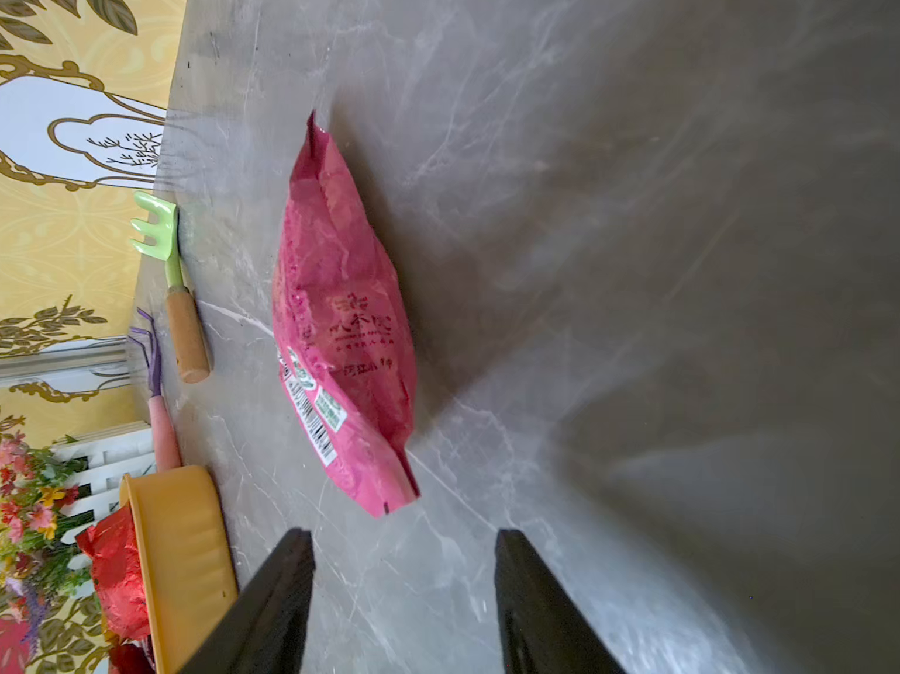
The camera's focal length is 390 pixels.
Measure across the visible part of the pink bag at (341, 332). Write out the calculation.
Physical size ~ 12.7 cm
Opposite edges: (305, 139), (376, 517)
Apparent size = sqrt((376 - 305)**2 + (517 - 139)**2) = 385 px
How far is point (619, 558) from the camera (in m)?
0.098
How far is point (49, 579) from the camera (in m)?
0.533
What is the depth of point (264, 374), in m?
0.258
